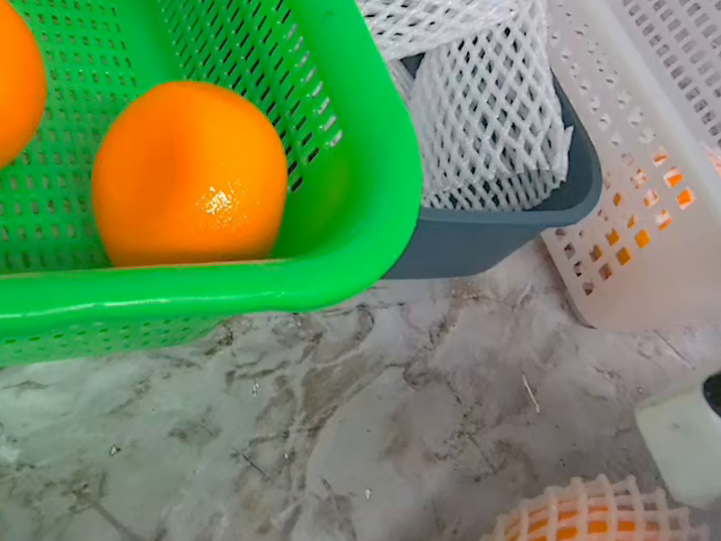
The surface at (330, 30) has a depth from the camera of 242mm.
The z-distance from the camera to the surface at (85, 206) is 261mm.
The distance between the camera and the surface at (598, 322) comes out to 373mm.
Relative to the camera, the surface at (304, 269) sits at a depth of 180mm.
